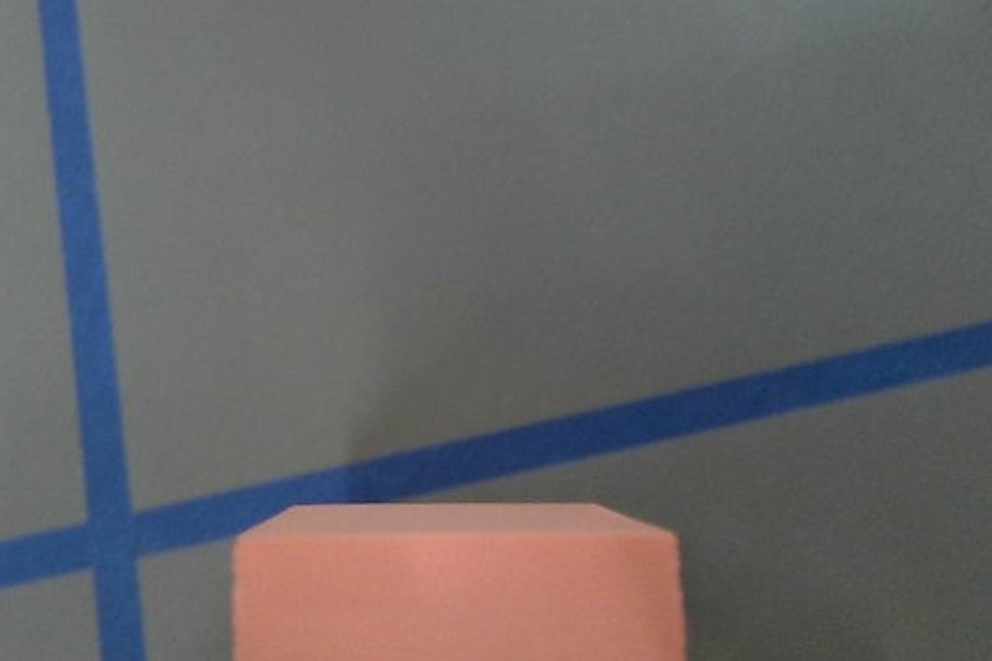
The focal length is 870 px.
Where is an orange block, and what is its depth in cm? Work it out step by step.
Location: (354, 594)
Edges: (234, 596), (680, 596)
Size in pixels = 680 - 234 = 446 px
True size: about 6.3 cm
Distance from the camera = focal length * true size / size in pixels = 870 * 6.3 / 446 = 12.3 cm
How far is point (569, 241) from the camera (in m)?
0.215
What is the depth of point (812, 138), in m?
0.220
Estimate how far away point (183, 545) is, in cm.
20.1
